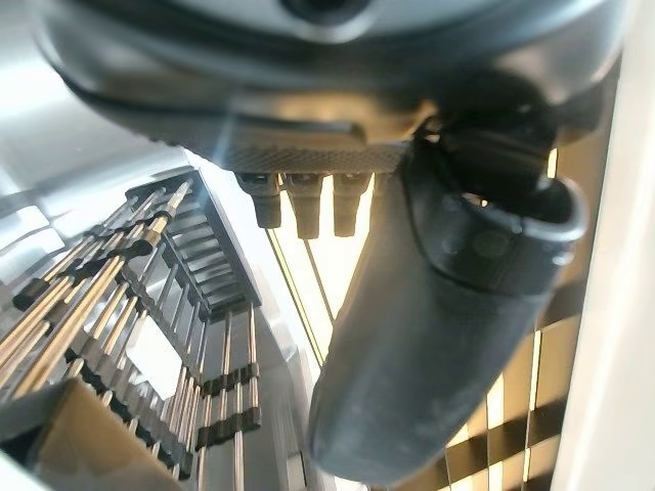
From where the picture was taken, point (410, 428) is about three inches away.
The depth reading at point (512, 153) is two inches.
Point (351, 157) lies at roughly three inches from the camera.
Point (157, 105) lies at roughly two inches from the camera.
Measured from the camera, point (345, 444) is three inches away.
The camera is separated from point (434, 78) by two inches.
